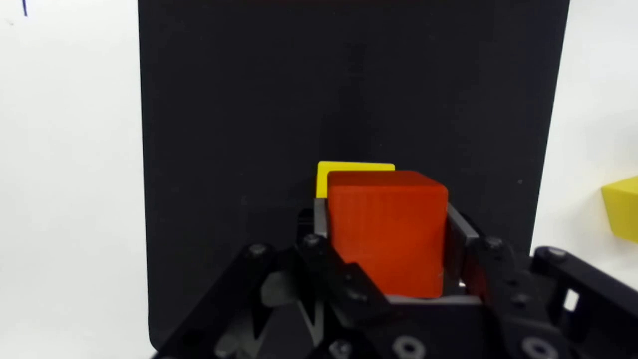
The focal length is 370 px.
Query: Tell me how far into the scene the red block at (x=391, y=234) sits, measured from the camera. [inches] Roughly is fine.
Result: Approximately 6 inches
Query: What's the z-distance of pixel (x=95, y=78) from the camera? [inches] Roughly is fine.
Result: Approximately 13 inches
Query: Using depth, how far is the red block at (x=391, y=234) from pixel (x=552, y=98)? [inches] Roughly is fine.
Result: Approximately 10 inches
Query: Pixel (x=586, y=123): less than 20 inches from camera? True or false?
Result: True
